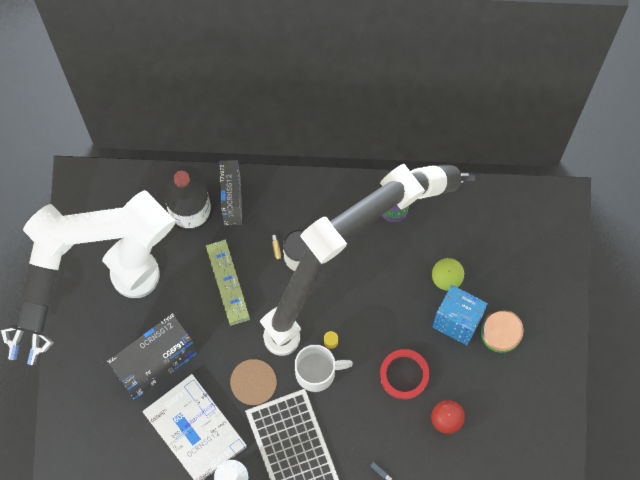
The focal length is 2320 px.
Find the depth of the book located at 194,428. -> 15.4 ft.
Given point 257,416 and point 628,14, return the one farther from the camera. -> Point 628,14.
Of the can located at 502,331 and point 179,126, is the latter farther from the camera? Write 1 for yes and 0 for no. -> 1
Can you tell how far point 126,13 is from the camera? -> 15.1 ft.
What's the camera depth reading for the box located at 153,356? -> 15.0 ft.
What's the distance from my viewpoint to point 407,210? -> 15.7 ft.
